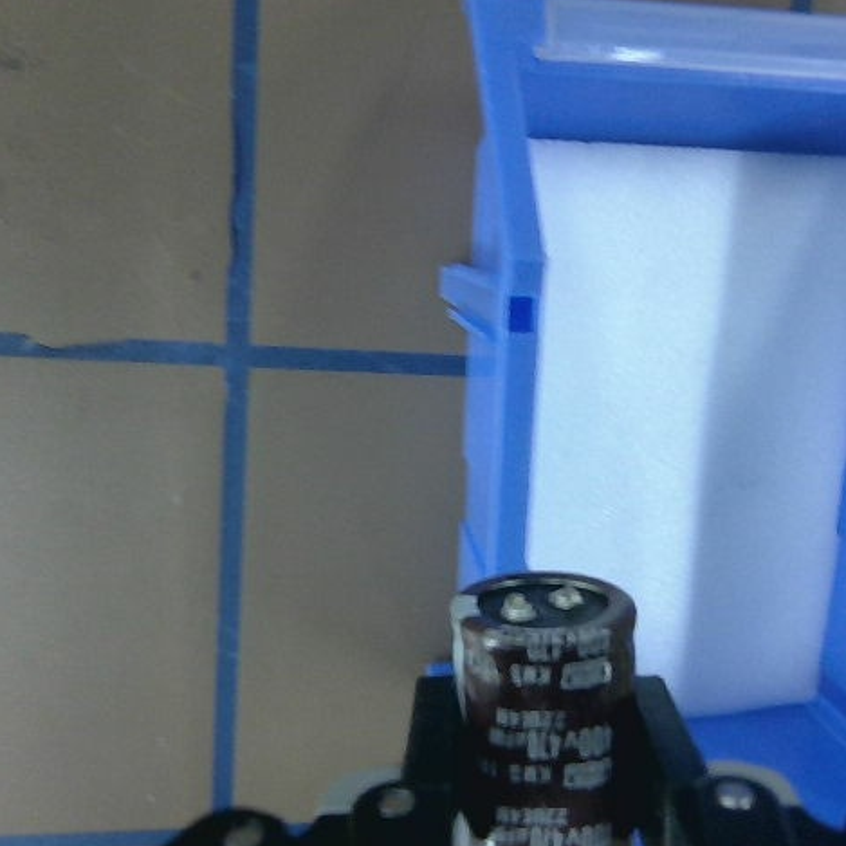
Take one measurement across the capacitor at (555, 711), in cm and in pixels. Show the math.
Physical size: about 2.7 cm
Opposite edges: (462, 711), (634, 711)
Apparent size = 634 - 462 = 172 px
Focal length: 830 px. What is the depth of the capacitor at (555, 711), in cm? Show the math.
Depth = focal length * physical size / apparent size = 830 * 2.7 / 172 = 13.0 cm
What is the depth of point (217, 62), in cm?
32.5
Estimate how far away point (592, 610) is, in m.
0.138
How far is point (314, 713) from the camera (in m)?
0.395
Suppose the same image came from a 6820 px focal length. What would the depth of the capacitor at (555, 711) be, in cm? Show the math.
Depth = focal length * physical size / apparent size = 6820 * 2.7 / 172 = 107.1 cm
